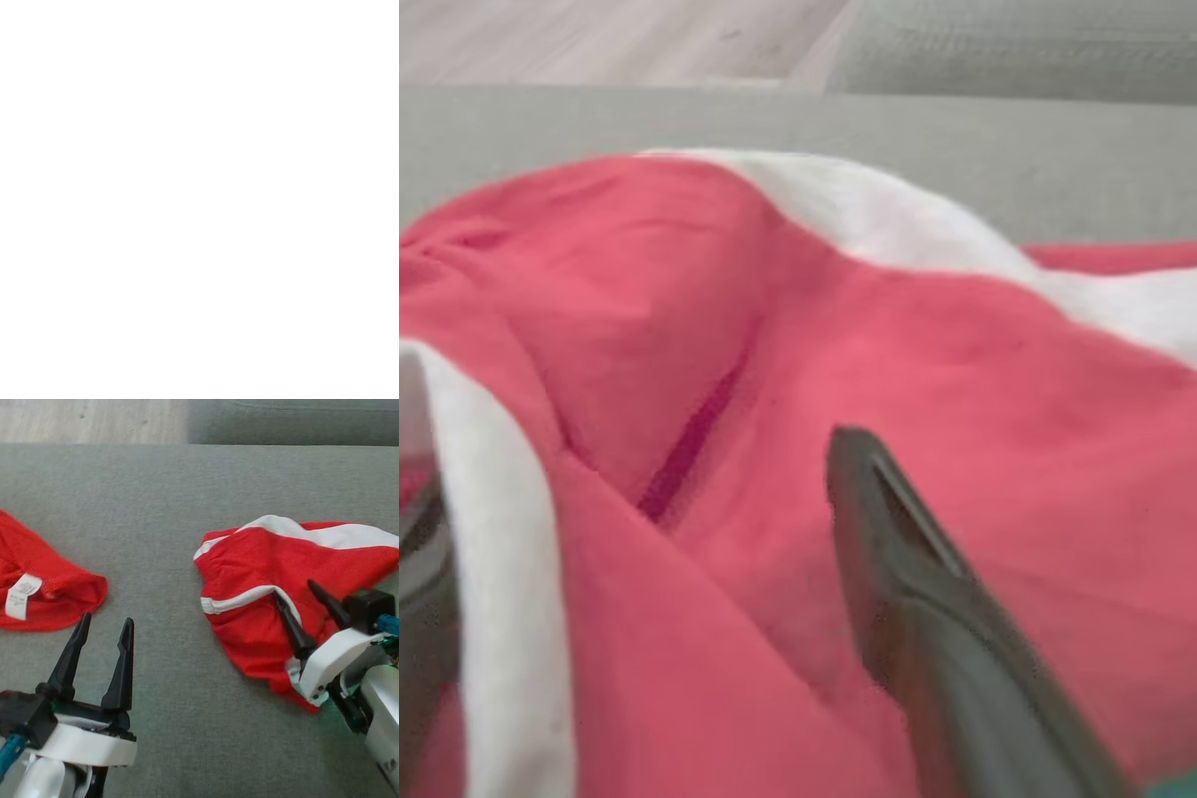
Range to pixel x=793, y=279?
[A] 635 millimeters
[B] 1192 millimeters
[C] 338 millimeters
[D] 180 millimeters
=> D
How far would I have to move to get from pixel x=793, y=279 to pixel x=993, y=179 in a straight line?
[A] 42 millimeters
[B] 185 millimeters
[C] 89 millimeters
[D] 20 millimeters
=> C
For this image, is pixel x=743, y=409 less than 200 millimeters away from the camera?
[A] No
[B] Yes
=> B
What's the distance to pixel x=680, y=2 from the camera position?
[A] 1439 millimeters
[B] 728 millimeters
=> A
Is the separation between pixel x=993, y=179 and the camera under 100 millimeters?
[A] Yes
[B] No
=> B
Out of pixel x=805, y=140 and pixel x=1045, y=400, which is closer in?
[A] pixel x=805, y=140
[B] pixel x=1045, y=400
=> B
